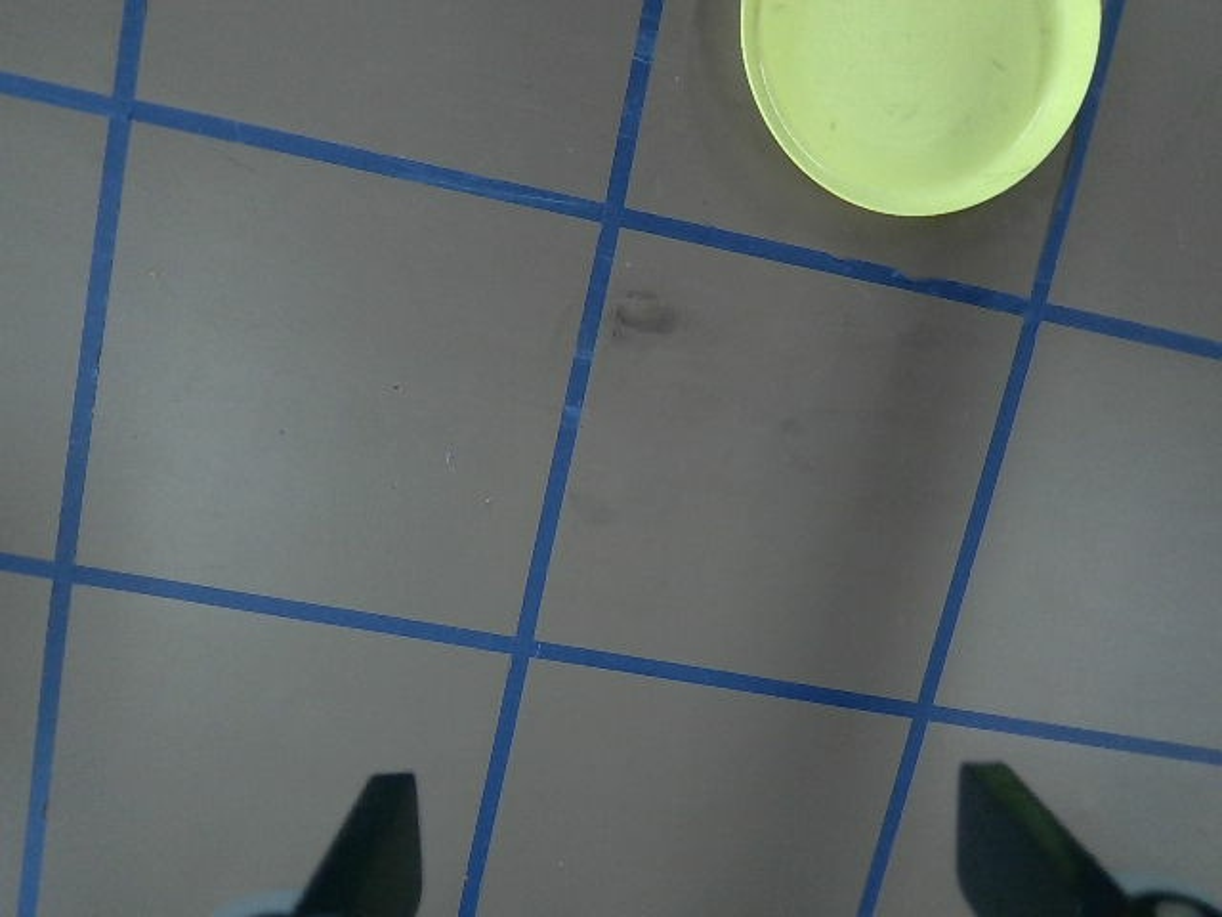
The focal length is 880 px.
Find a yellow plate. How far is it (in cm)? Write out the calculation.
Pixel: (913, 106)
Edge pixels: (760, 107), (1077, 107)
Size in pixels = 1077 - 760 = 317 px
True size ≈ 16.4 cm
Distance from the camera = focal length · true size / size in pixels = 880 · 16.4 / 317 = 45.5 cm
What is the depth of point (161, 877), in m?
0.498
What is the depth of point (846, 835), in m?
0.531
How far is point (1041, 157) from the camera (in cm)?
44.9
